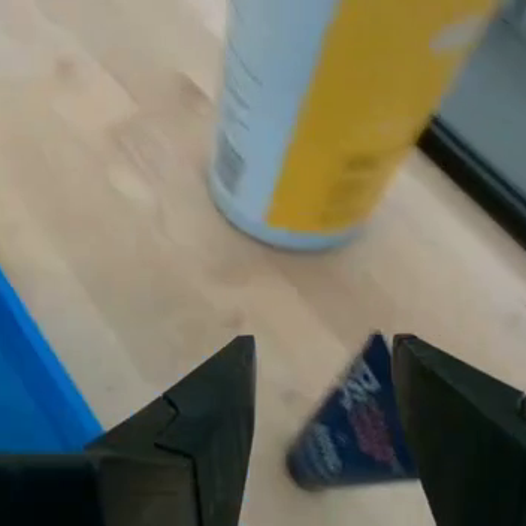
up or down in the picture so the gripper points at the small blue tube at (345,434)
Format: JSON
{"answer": "down"}
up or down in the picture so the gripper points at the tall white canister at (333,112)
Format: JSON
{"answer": "up"}
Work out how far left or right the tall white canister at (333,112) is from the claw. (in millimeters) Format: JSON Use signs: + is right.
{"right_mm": 13}
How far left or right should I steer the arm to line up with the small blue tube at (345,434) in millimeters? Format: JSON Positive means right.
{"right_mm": 14}
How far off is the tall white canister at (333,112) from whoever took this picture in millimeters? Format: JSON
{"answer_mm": 198}
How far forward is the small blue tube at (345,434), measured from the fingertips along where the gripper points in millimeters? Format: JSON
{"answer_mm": 42}
